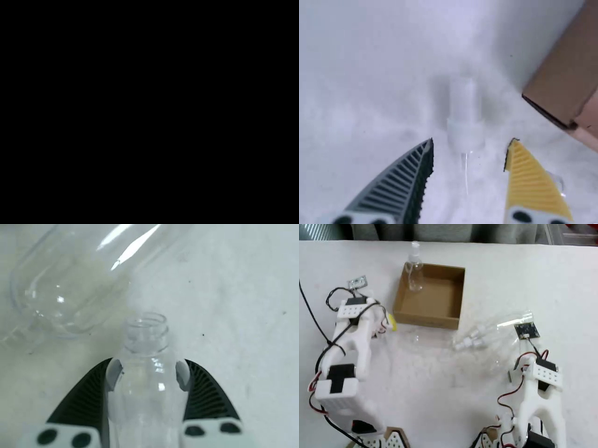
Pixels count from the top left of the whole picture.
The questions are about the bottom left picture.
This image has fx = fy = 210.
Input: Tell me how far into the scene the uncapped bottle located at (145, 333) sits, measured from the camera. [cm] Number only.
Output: 12.6
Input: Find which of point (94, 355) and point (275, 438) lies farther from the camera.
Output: point (275, 438)
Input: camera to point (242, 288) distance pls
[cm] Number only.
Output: 12.7
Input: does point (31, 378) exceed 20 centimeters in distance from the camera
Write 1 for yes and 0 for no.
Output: 0
